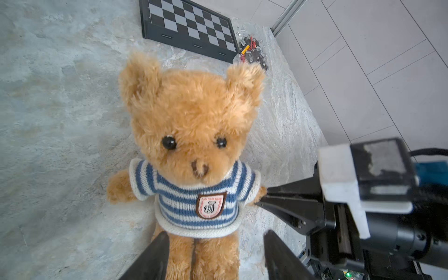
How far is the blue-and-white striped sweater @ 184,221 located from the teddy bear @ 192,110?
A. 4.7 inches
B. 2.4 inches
A
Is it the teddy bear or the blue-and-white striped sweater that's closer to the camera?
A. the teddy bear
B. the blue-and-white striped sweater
A
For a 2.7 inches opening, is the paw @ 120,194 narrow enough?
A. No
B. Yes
B
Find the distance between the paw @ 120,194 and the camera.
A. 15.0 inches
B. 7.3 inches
B
